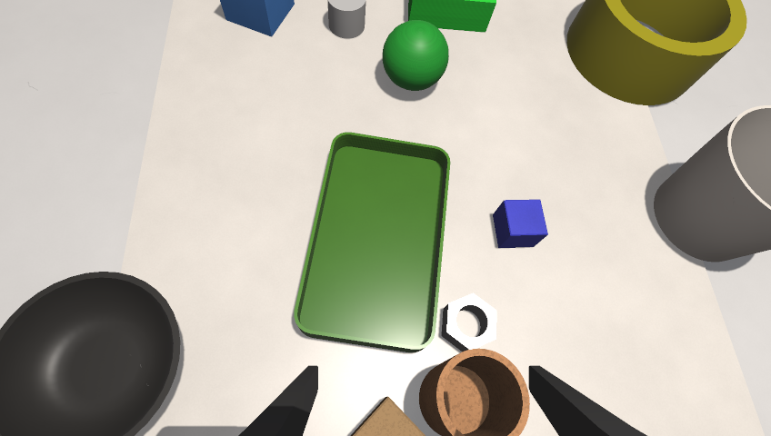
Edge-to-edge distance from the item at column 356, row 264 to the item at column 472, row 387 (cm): 1.0
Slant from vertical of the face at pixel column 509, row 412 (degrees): 1
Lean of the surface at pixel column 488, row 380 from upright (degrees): 2
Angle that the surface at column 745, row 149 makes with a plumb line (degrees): 5
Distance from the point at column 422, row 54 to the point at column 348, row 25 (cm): 7.0
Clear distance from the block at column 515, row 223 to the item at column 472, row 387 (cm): 6.9
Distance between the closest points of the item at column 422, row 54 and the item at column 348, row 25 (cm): 3.1
